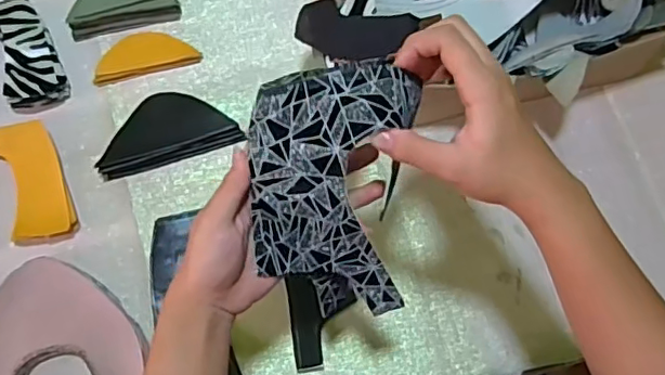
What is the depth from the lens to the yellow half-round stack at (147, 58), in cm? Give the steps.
Edges: (93, 80), (202, 55)
Real size across the view ~ 12.1 cm
Size in pixels = sqrt((202 - 93)**2 + (80 - 55)**2) = 112 px
Focal length ~ 610 px
Distance from the camera = focal length * real size / size in pixels = 610 * 12.1 / 112 = 65.9 cm
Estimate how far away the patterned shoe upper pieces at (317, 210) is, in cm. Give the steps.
Edges: (346, 62), (327, 316)
Real size across the view ~ 16.6 cm
Size in pixels = sqrt((346 - 327)**2 + (316 - 62)**2) = 255 px
Distance from the camera = focal length * real size / size in pixels = 610 * 16.6 / 255 = 39.7 cm
